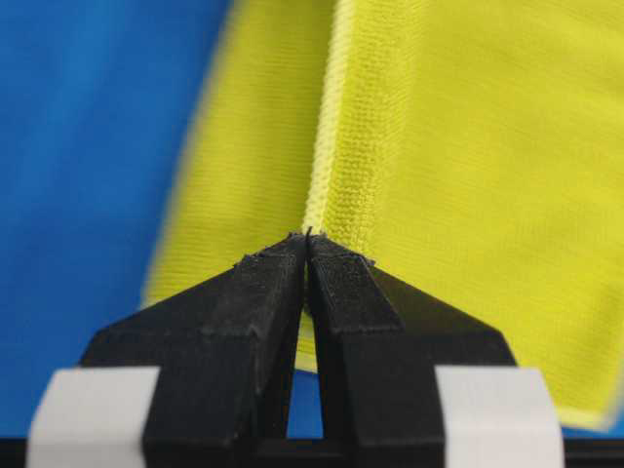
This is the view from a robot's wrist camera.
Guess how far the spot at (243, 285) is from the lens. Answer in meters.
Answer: It's 0.103 meters away.
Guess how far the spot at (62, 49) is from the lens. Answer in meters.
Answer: It's 0.224 meters away.
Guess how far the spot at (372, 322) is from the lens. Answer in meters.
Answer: It's 0.086 meters away.
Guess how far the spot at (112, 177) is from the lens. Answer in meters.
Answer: It's 0.207 meters away.
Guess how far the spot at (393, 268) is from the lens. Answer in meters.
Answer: It's 0.193 meters away.
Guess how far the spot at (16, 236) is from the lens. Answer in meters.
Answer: It's 0.201 meters away.
